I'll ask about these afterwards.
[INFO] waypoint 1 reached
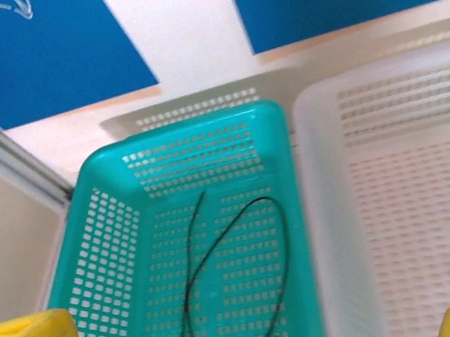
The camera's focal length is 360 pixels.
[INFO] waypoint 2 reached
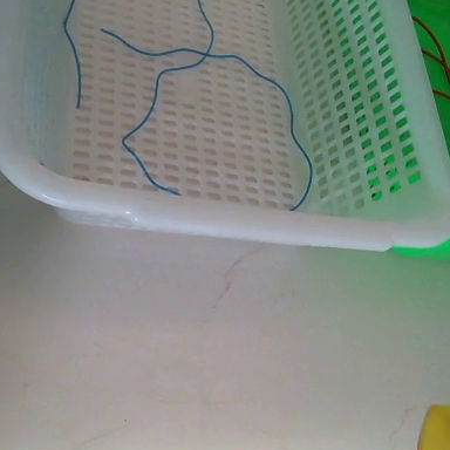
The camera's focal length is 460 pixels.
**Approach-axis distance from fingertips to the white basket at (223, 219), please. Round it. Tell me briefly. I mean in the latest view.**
About 13 cm along the axis.

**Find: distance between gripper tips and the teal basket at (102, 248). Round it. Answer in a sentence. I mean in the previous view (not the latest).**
Distance is 38 cm.

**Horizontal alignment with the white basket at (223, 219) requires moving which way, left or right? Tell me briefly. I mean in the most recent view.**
Right, no doubt.

